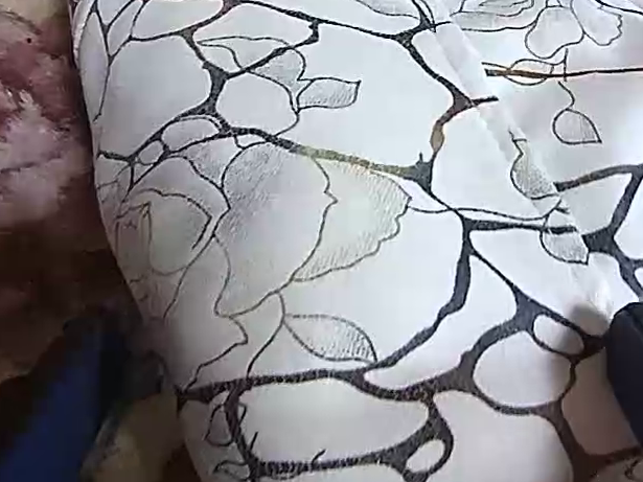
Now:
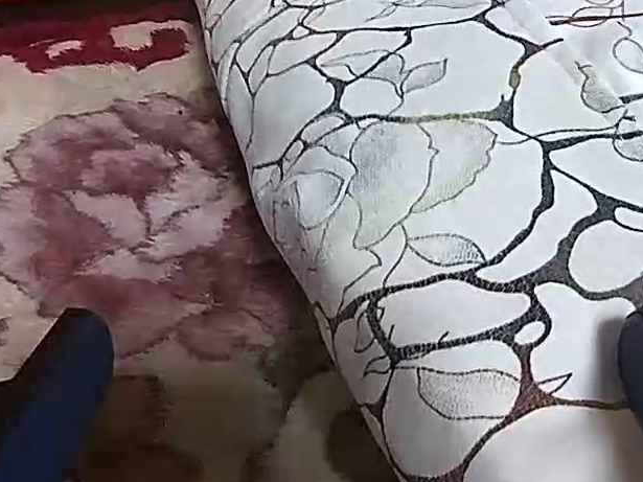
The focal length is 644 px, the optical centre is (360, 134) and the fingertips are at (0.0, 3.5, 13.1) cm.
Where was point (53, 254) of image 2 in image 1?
out of view
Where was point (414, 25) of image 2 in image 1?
[323, 18]
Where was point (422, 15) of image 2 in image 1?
[335, 6]
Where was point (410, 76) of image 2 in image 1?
[311, 88]
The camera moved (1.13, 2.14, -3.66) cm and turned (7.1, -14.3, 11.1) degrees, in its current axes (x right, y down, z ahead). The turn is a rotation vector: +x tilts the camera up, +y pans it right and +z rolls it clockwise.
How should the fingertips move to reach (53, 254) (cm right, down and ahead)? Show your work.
Same point in image 1: out of view, so can't triangulate
Depth ≈ 19.9 cm
Right of the camera ≈ -10.4 cm
Down from the camera ≈ 4.1 cm
From the fingertips = (right, down, depth) - fingertips = (-10.4, 4.1, 19.9) - (0.0, 3.5, 13.1) = (-10.4, 0.6, 6.8) cm
Is that point where the fingertips would close? no
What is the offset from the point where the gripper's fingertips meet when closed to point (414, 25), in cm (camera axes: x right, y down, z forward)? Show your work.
Same point in image 1: (323, 18)
Lens distortion: small
Without the rotation = (323, 18) rotated by (-7.1, 14.3, -11.1) degrees = (470, 92)
Parallax in y = 92 - 25 = 67 px
Pixels from centre = 92 - 134 = -42 px
Depth = (focal length · move down - pixels from centre · move ahead) / parallax = (644 · 2.14 - (-42) · (-3.66)) / 67 = (1378.16 - 153.72) / 67 = 1224.44 / 67 = 18.3 cm
Right of the camera = (x - centre x) · depth / focal length = (414 - 360) · 18.3 / 644 = 1.5 cm
Down from the camera = (y - centre y) · depth / focal length = (25 - 134) · 18.3 / 644 = -3.1 cm
From the fingertips = (right, down, depth) - fingertips = (1.5, -3.1, 18.3) - (0.0, 3.5, 13.1) = (1.5, -6.6, 5.2) cm
Is that point where the fingertips would close? no
